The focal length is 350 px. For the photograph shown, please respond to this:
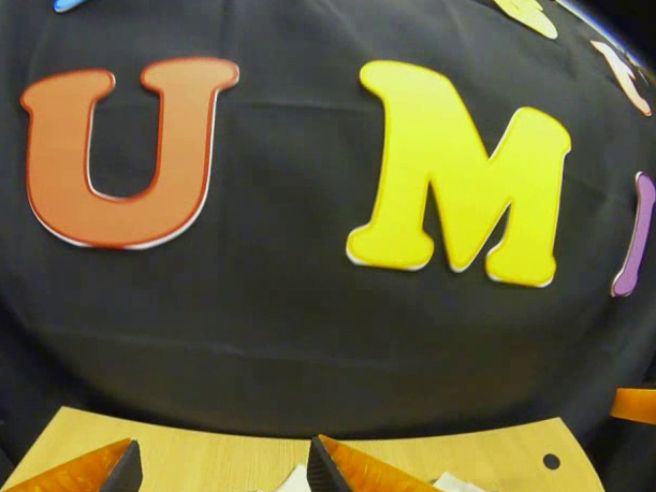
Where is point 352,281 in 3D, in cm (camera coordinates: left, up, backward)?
(-3.6, -5.7, -48.8)

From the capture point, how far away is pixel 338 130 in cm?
46.7

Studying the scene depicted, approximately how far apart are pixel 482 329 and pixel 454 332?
6.1cm

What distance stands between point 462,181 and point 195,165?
15.33 inches

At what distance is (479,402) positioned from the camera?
1.881ft

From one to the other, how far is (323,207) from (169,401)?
410 mm

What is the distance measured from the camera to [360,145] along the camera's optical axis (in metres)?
0.475

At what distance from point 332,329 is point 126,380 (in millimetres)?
340

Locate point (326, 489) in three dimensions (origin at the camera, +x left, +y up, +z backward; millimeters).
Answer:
(-6, -98, -96)

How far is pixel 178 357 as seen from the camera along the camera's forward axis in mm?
444

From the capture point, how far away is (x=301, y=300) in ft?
1.562

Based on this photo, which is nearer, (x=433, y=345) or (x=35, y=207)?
(x=35, y=207)

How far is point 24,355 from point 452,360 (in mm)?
756

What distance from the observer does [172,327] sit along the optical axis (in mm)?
440

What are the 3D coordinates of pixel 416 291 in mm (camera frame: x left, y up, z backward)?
(-136, -72, -508)

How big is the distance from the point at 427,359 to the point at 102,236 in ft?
1.807

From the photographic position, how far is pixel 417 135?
47.9cm

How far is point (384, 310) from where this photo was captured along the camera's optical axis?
503 mm

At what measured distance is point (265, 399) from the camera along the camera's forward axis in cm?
46.9
